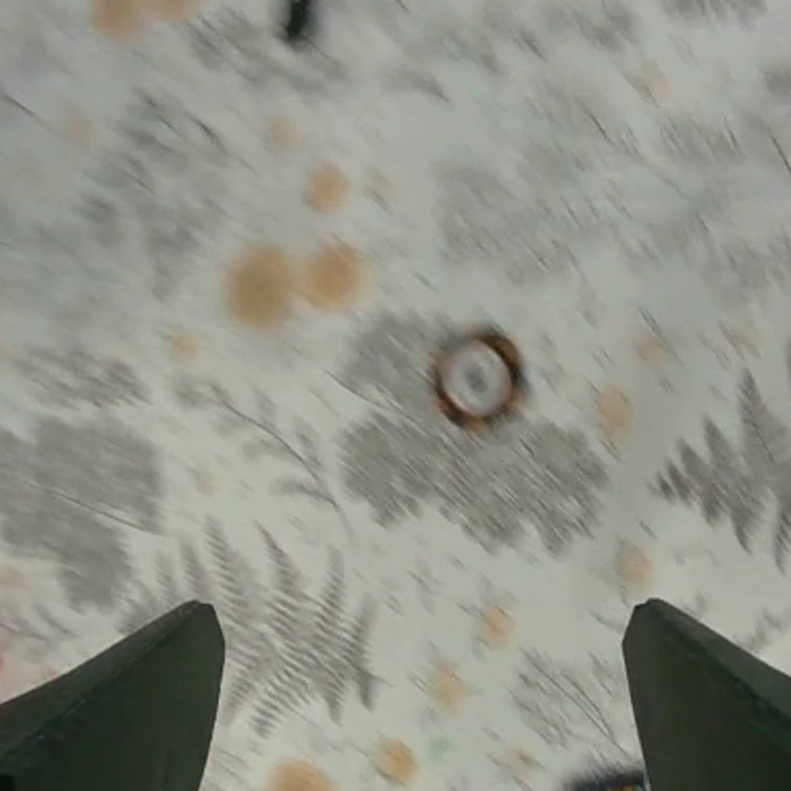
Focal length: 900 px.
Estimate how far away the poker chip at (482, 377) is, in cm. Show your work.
Physical size: about 3.6 cm
Opposite edges: (440, 399), (520, 359)
Size in the image = sqrt((520 - 440)^2 + (399 - 359)^2) = 89 px
Distance from the camera = focal length * physical size / size in the image = 900 * 3.6 / 89 = 36.4 cm
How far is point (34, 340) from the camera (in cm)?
49.3
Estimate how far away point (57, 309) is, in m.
0.48
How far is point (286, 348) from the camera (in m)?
0.41
